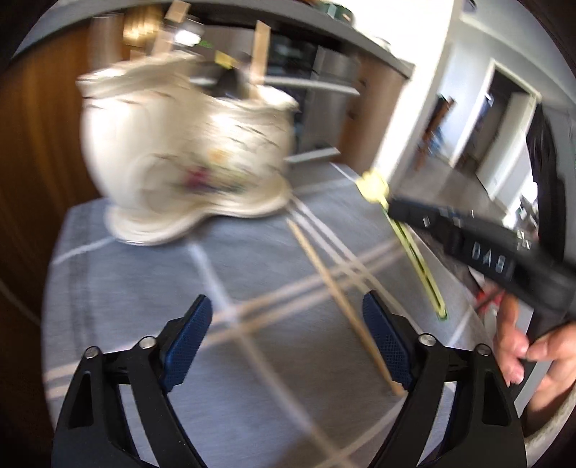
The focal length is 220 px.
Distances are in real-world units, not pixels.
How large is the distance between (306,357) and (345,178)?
0.849 feet

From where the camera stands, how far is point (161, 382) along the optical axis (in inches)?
2.11

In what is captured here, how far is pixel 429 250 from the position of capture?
24.2 cm

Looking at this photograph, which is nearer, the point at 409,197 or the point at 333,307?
the point at 333,307

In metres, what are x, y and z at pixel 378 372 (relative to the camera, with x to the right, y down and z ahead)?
(0.067, 0.100, 0.133)

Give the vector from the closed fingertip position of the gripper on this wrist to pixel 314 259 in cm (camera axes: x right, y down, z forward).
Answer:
(2.4, -1.5, 6.9)

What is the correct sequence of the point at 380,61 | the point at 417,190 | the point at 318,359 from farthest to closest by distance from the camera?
the point at 417,190 → the point at 380,61 → the point at 318,359

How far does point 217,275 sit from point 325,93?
1.847 ft

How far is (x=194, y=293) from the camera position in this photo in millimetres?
153

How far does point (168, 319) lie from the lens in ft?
0.439

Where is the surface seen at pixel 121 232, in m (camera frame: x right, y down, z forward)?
(-0.139, -0.004, 0.146)

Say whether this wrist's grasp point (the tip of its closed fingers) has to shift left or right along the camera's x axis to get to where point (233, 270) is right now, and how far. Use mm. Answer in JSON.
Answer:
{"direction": "left", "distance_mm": 44}

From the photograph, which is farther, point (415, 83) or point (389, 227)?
point (415, 83)

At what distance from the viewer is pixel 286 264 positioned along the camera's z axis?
18.9cm

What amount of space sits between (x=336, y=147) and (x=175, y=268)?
71.4 cm

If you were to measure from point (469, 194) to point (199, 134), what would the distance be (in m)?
3.054

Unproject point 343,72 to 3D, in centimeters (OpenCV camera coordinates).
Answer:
(15.7, -46.9, 48.8)

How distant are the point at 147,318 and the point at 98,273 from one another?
68 millimetres

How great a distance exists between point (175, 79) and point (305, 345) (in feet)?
0.635

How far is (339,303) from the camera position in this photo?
0.172m

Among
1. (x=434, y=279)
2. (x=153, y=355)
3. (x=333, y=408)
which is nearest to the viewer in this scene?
(x=153, y=355)

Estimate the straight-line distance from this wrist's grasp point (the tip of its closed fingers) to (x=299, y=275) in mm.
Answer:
54

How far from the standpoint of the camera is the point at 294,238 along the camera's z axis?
212mm

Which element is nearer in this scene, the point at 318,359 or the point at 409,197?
the point at 318,359

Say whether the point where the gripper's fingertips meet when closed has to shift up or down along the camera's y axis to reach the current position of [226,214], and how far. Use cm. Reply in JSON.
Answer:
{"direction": "up", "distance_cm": 5.6}

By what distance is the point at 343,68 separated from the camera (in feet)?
1.562

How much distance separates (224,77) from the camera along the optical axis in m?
0.143
